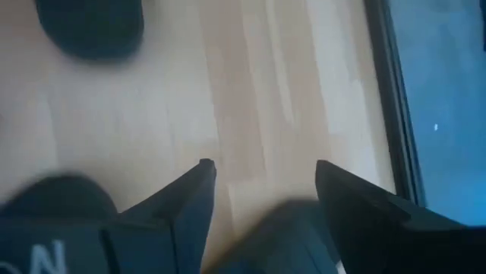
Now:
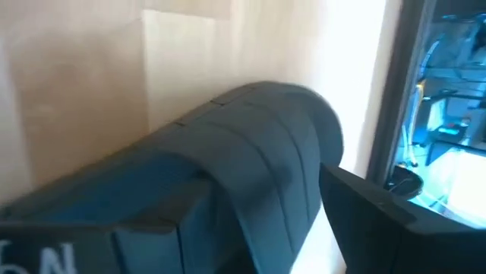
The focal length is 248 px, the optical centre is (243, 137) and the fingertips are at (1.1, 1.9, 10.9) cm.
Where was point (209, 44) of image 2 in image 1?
[257, 189]
